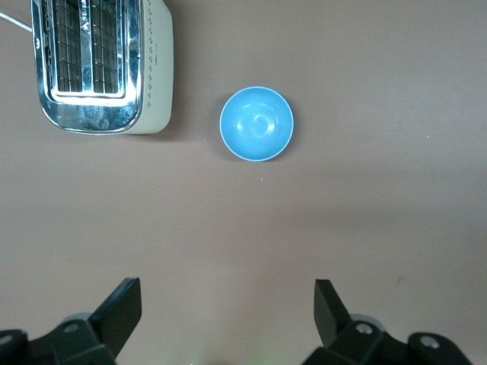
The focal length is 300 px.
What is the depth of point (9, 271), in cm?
64.8
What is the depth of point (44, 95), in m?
0.414
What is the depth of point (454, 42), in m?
0.546
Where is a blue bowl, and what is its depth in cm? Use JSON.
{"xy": [256, 122], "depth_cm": 57.6}
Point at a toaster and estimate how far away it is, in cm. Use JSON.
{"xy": [99, 61], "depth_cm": 41.5}
